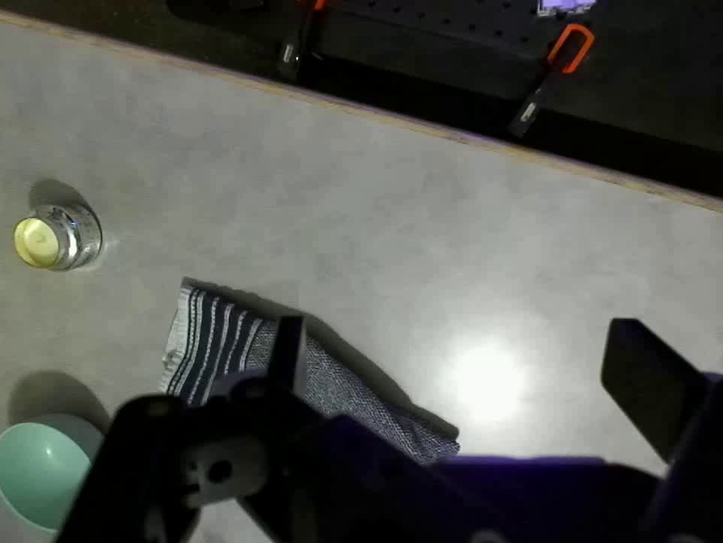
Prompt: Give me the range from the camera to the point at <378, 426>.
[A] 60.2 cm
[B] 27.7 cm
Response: [A] 60.2 cm

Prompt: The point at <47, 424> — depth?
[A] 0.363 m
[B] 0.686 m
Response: [B] 0.686 m

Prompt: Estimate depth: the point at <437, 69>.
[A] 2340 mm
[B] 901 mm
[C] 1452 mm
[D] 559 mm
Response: [D] 559 mm

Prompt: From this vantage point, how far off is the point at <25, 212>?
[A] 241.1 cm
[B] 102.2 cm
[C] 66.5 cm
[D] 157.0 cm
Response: [C] 66.5 cm

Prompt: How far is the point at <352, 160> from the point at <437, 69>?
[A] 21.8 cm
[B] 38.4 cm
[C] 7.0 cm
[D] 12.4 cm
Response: [D] 12.4 cm

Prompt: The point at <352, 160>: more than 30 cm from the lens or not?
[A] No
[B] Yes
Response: [B] Yes

